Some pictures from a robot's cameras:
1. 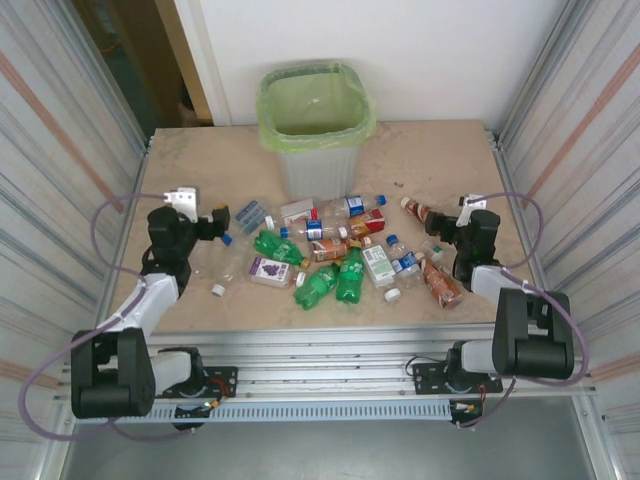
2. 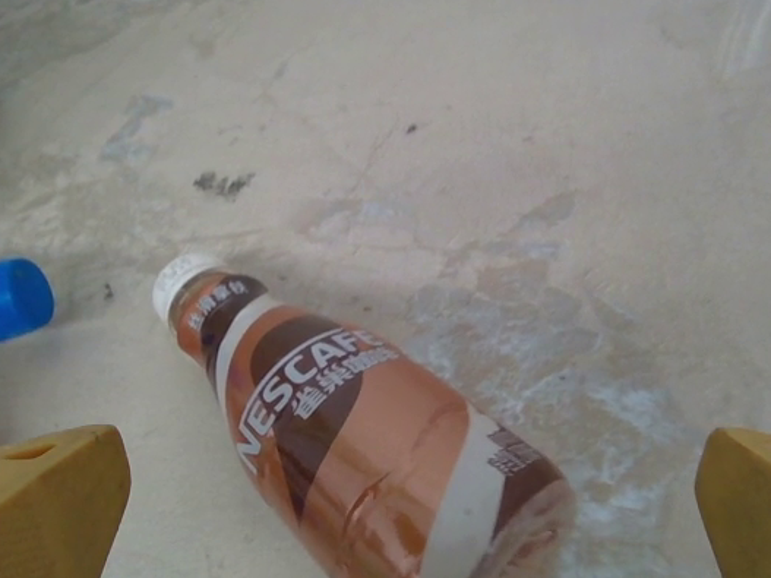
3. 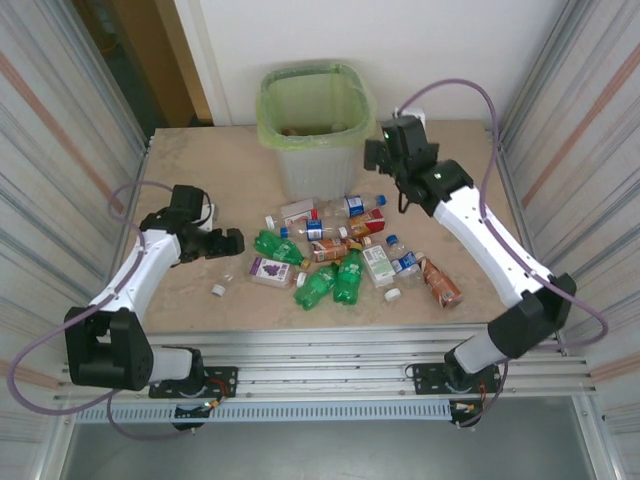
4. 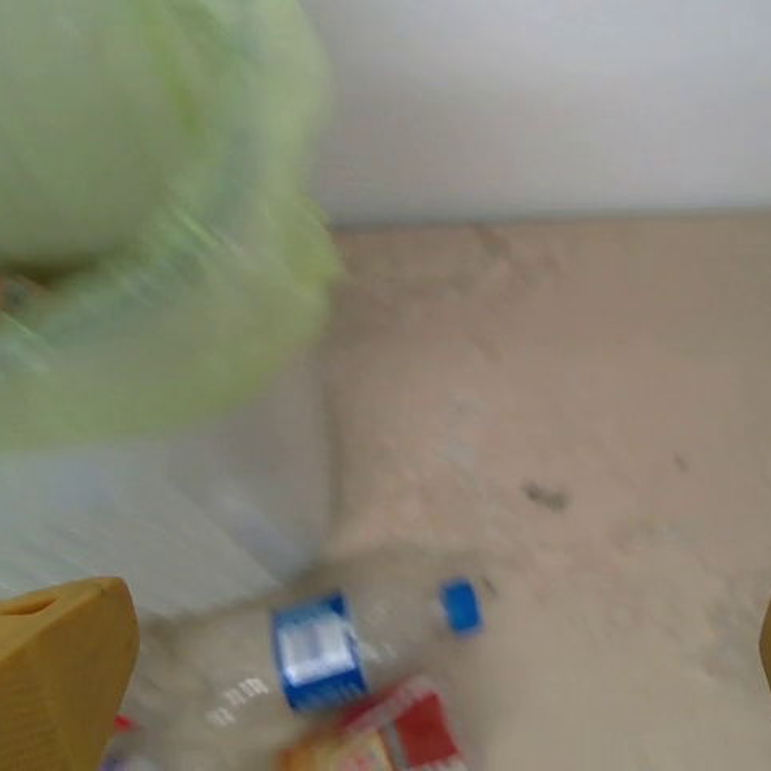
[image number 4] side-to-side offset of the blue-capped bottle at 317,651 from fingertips 7.0 cm to the left, approximately.
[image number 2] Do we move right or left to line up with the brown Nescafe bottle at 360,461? I'd say left.
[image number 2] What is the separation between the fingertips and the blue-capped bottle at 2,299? Roughly 19.4 cm.
